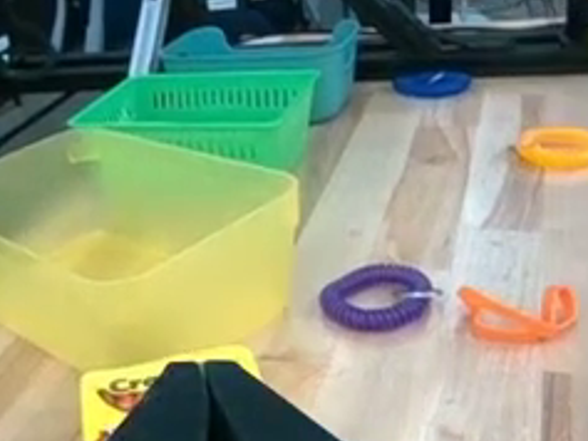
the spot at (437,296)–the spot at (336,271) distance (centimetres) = 5.7
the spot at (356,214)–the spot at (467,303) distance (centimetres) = 12.0
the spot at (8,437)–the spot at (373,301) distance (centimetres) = 19.1
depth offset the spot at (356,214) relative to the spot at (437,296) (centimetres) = 9.1
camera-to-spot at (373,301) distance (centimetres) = 41.7
